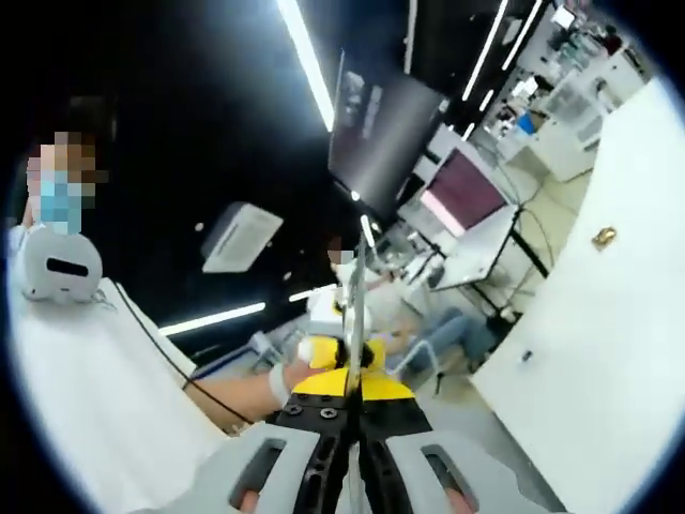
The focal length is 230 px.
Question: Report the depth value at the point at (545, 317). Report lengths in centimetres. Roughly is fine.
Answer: 31 centimetres

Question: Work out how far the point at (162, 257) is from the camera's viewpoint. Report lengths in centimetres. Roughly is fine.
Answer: 184 centimetres

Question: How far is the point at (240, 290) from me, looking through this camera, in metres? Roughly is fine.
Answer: 3.60 metres

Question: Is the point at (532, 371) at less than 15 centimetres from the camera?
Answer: no

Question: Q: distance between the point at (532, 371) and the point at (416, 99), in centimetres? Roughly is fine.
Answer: 61 centimetres

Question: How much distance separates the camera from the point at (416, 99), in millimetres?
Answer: 420 millimetres

